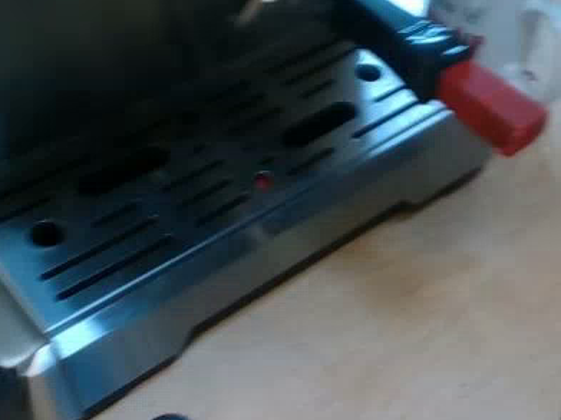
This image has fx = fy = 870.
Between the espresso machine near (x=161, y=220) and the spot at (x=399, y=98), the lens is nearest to the espresso machine near (x=161, y=220).
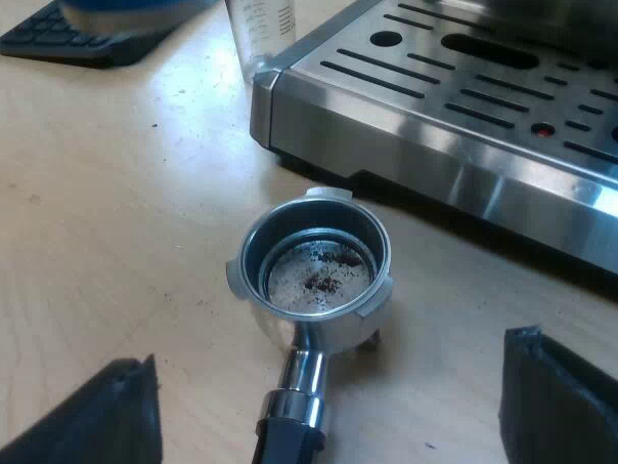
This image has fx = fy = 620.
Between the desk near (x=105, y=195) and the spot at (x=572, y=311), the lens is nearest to the spot at (x=572, y=311).
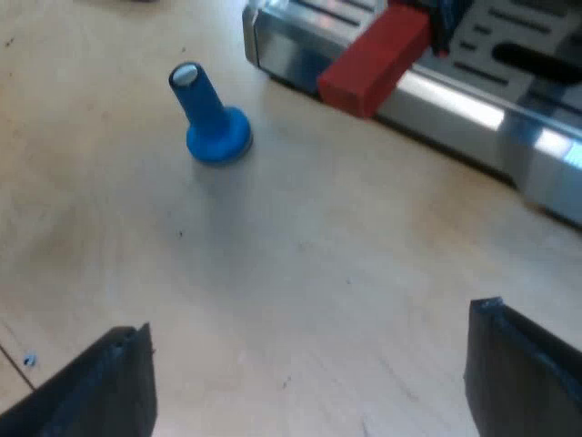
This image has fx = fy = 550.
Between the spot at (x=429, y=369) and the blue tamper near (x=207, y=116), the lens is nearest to the spot at (x=429, y=369).
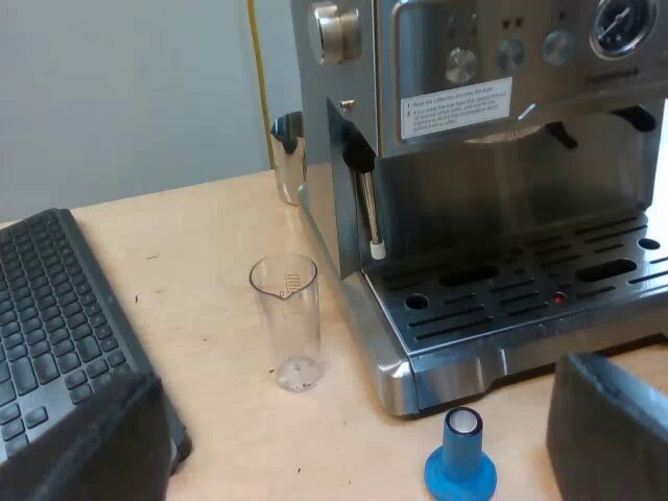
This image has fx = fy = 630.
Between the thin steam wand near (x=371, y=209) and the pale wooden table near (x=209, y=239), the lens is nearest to the thin steam wand.
